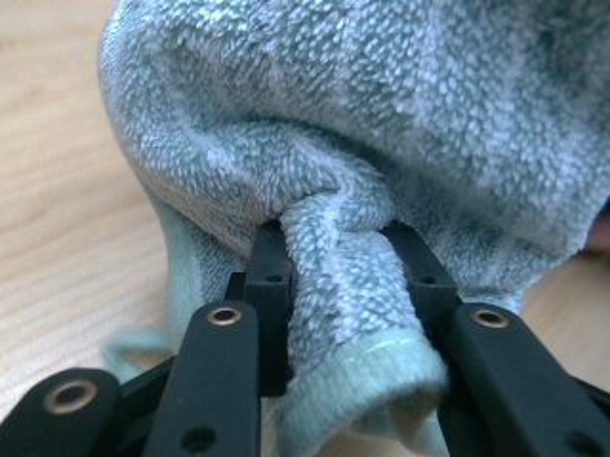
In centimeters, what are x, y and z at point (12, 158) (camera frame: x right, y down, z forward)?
(-13.6, -3.2, 18.7)

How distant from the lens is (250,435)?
0.160ft

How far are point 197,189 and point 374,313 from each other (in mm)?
49

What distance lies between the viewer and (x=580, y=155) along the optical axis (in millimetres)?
81

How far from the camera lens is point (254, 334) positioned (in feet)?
0.221

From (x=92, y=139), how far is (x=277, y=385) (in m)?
0.178

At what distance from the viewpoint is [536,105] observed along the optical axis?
81 mm

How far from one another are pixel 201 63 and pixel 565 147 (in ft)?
0.244

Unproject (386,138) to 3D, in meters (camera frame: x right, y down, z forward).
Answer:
(0.017, -0.019, 0.086)

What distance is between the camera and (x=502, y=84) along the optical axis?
7.9cm

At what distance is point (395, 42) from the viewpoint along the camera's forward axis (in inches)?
3.01

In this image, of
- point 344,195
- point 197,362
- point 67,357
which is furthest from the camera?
point 67,357

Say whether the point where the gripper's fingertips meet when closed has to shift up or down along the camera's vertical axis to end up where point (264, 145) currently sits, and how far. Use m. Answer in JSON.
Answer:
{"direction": "up", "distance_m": 0.026}

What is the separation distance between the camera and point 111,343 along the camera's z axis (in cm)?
13.8

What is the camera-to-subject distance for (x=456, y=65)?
0.078m

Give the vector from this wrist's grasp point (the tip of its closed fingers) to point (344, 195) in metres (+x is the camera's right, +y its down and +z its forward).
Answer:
(0.003, -0.015, -0.022)

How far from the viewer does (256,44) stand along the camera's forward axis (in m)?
0.079

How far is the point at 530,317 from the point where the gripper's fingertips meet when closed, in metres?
0.113

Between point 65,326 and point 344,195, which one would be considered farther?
point 65,326

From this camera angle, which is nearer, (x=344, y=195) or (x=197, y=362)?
(x=197, y=362)

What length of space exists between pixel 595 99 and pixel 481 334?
49mm

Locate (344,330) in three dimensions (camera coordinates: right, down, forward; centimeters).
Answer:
(0.7, 1.7, 7.0)

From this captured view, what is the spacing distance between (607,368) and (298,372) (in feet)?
0.508

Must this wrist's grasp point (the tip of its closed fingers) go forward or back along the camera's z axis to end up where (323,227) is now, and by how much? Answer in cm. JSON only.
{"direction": "back", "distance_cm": 2.7}

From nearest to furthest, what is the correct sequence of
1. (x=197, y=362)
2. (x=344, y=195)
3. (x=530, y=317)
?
(x=197, y=362), (x=344, y=195), (x=530, y=317)

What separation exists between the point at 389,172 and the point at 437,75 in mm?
24

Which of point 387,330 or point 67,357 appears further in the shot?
point 67,357
